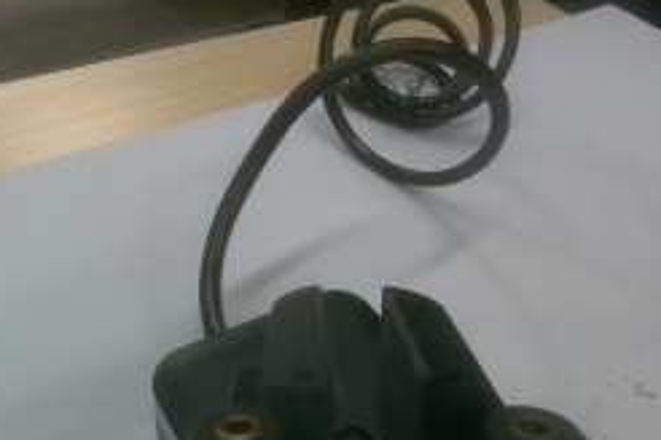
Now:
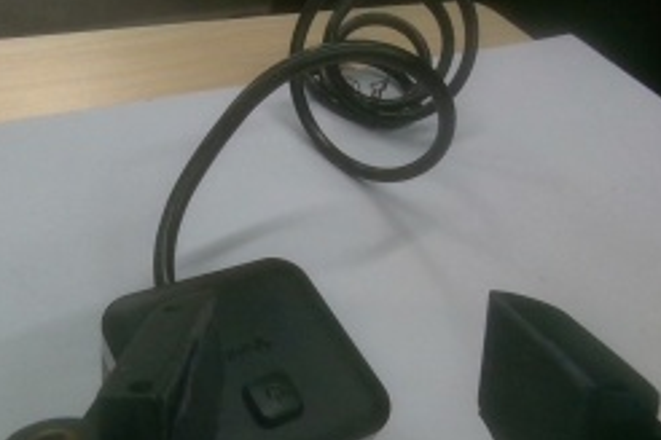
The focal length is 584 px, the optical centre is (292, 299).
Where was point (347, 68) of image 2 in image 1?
[380, 68]
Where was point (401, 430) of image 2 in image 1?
out of view
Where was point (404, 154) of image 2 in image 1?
[450, 153]
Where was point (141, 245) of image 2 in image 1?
[183, 281]
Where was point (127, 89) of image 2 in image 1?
[154, 116]
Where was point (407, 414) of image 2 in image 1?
out of view
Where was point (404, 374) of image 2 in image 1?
hidden
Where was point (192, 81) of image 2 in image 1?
[218, 100]
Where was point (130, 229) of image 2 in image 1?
[170, 265]
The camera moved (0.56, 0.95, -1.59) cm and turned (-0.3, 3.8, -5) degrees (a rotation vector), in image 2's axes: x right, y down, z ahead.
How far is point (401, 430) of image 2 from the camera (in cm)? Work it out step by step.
Match in image 1: out of view, so can't triangulate
Estimated depth ≈ 21.0 cm
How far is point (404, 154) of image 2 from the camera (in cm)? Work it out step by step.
Match in image 1: (450, 153)
Lens distortion: small
With the camera's turn undone = (450, 153) rotated by (0.3, -3.8, 5) degrees = (421, 165)
Disparity in x = 421 − 404 = 17 px
Pixels from centre = 421 − 292 = 129 px
Depth = (focal length × move right − pixels from centre × move ahead) / disparity = (584 × 0.56 − 129 × (-1.59)) / 17 = (327.04 − (-205.11)) / 17 = 532.15 / 17 = 31.3 cm
